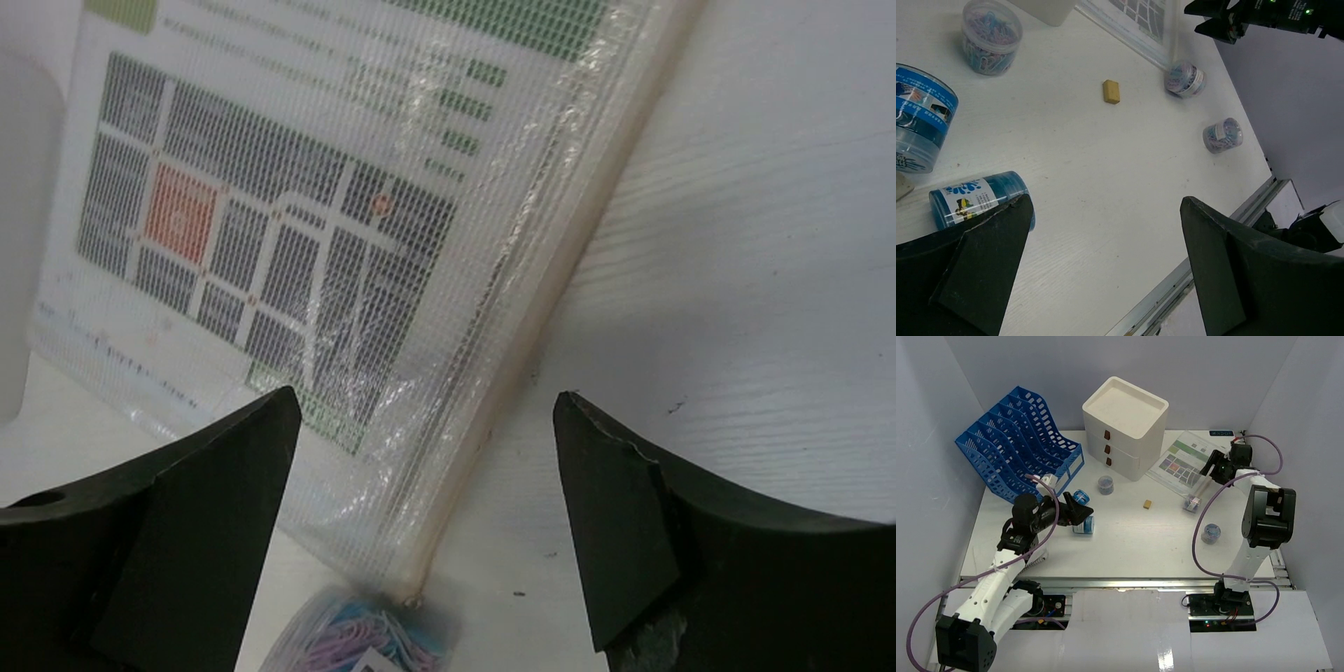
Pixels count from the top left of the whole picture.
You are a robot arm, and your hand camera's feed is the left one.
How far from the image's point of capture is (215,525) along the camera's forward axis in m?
0.099

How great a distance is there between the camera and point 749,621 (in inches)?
2.34

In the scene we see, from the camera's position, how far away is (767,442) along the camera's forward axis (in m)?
0.167

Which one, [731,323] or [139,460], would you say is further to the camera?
[731,323]

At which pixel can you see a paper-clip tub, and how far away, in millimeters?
[373, 635], 195 millimeters

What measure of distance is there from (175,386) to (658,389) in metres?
0.209

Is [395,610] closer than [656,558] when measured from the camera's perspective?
No

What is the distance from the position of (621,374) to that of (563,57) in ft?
0.336

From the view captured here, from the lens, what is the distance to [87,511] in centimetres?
6.8

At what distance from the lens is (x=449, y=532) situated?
0.212 m

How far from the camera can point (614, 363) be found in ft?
0.589

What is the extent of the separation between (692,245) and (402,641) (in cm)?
16.8

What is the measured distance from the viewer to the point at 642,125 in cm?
16.5

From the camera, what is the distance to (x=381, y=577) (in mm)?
227

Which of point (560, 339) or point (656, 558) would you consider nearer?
point (656, 558)

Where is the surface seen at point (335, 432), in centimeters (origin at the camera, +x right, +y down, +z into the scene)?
(-4.6, 3.6, 22.4)

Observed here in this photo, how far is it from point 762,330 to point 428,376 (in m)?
0.110

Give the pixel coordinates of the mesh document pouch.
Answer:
[349,240]

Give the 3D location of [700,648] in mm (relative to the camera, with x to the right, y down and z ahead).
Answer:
(33, 40, 71)
